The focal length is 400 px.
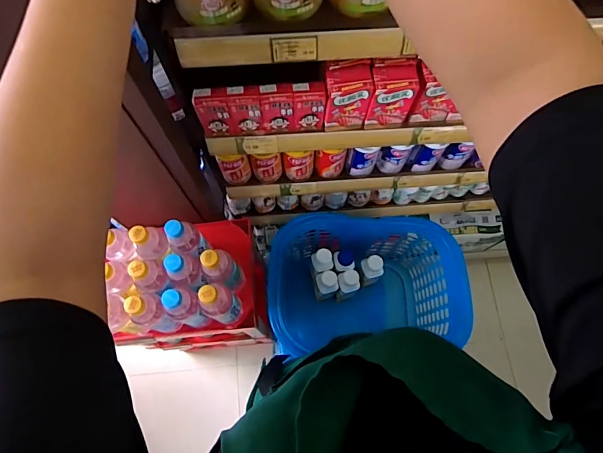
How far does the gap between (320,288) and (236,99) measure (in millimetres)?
521

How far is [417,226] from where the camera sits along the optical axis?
0.930 m

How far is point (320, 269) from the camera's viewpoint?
0.981 meters

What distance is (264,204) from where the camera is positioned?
1020 millimetres

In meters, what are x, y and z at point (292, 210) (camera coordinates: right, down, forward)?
(-0.024, -0.043, 1.055)

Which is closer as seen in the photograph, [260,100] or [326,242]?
[260,100]

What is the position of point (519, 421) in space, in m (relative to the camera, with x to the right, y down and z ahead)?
(0.131, 0.117, 0.241)

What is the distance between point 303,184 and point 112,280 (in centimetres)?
42.4

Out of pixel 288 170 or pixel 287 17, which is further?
pixel 288 170

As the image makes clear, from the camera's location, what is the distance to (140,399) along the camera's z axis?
4.074 feet

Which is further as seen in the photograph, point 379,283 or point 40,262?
point 379,283

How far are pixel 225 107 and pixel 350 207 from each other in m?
0.531

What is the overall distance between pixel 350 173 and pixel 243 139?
11.04 inches

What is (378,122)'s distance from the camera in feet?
2.221

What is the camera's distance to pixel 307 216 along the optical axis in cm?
91.5

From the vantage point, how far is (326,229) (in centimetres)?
94.0

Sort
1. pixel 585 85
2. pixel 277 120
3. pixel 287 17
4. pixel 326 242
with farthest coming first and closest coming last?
pixel 326 242, pixel 277 120, pixel 287 17, pixel 585 85

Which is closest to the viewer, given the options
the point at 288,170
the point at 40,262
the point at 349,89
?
the point at 40,262

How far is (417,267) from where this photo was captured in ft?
3.429

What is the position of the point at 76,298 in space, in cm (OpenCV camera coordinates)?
(-14.5, 4.6, 25.9)

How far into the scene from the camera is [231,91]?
607mm

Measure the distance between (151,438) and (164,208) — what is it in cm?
81.4

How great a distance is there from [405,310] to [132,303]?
27.73 inches
